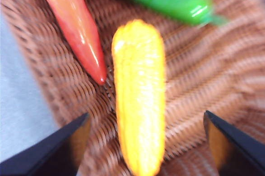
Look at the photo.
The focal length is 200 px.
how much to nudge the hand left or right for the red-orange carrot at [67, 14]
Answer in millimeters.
76 millimeters left
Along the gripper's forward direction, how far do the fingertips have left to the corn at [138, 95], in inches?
1.9 inches
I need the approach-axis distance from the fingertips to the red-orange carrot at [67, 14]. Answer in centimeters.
9.2 centimeters
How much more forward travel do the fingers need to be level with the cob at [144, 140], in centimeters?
3.3 centimeters
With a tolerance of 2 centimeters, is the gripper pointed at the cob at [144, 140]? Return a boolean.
false
